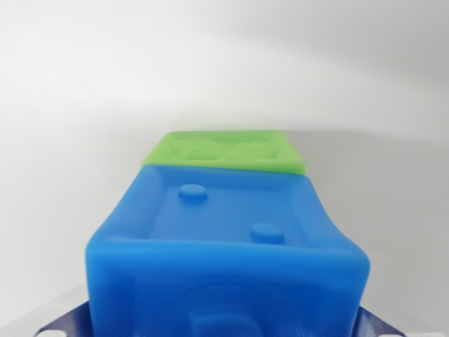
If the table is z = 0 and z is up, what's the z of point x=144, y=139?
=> 0.0 cm.
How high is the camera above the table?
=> 16.0 cm.
